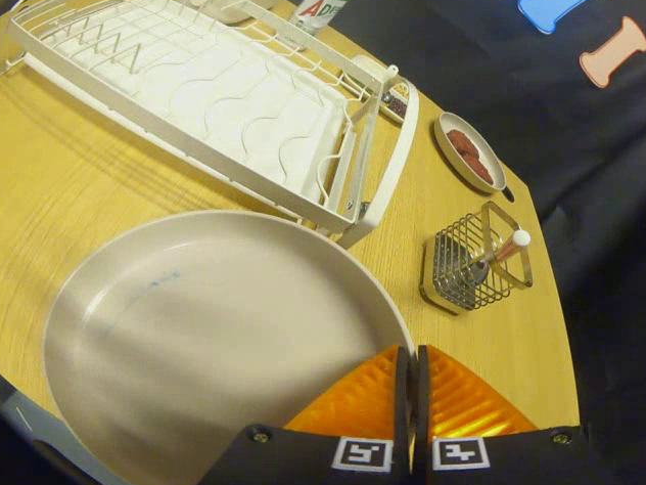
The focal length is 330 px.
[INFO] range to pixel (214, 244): 0.183 meters.
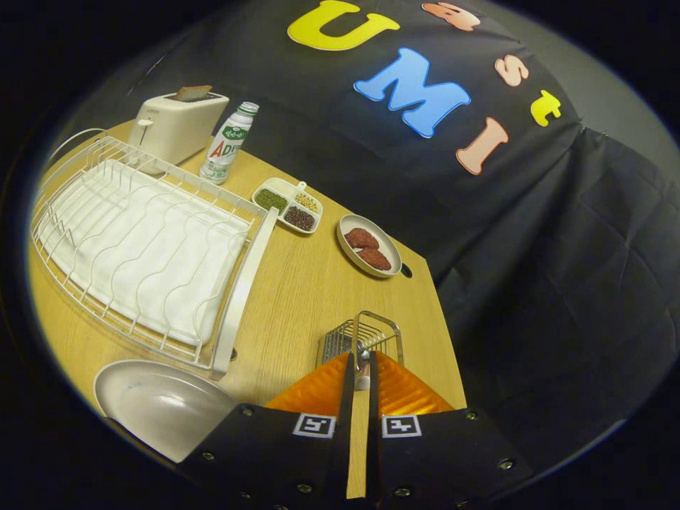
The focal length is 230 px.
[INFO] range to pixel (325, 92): 0.554 meters.
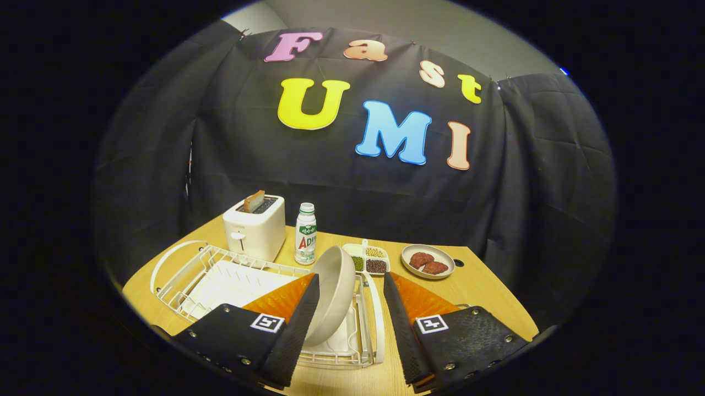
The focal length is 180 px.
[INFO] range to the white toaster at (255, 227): 0.368 meters.
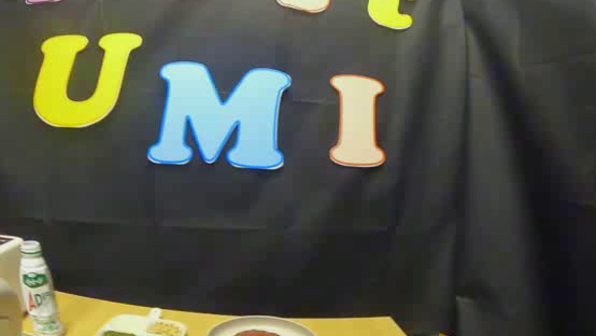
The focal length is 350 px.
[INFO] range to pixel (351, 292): 0.933 meters.
